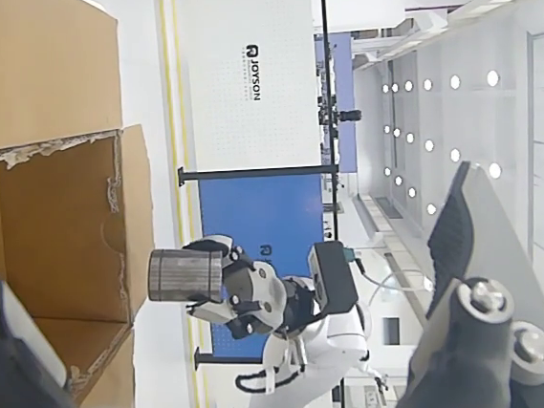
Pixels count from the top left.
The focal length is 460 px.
> hey which is further back, the hollow metal cylinder or the cardboard box
The hollow metal cylinder.
> How wide do my fingers need to spread to hold the hollow metal cylinder?
4.9 centimeters.
> Length of the hollow metal cylinder?
7.0 centimeters.
